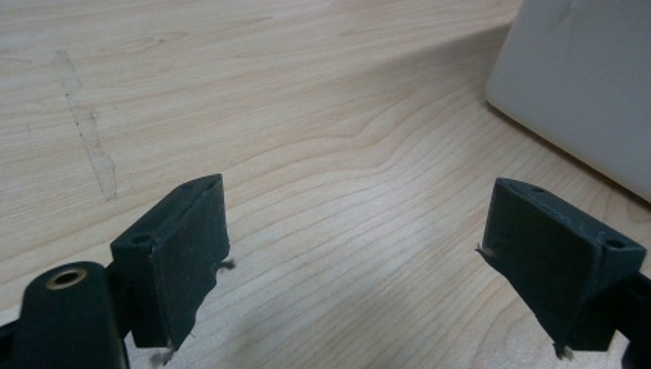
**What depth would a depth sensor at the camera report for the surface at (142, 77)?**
Looks like 8.3 in.

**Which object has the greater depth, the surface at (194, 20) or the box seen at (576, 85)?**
I think the surface at (194, 20).

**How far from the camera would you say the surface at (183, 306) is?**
That's 2.9 in.

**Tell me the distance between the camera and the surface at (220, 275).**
Approximately 4.9 in.

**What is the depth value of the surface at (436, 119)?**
Estimated at 8.0 in.

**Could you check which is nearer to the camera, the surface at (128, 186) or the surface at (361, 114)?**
The surface at (128, 186).

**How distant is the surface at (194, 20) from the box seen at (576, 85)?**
Approximately 10.6 in.

